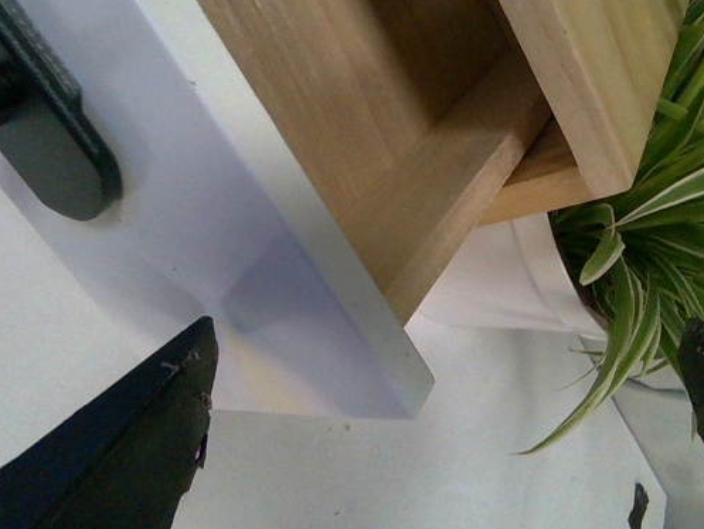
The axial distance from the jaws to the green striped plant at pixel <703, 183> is 8.0 cm.
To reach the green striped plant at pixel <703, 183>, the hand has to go right.
